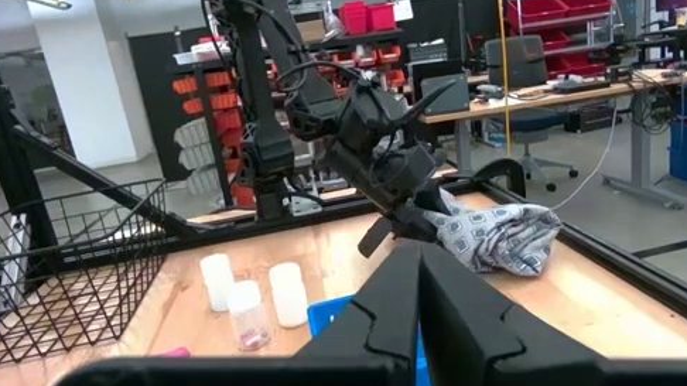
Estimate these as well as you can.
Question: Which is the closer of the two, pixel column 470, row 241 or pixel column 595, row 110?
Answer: pixel column 470, row 241

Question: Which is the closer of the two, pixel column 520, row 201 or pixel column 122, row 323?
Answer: pixel column 122, row 323

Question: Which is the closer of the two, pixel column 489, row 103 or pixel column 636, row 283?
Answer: pixel column 636, row 283

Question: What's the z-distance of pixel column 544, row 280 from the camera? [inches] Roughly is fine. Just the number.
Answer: 19

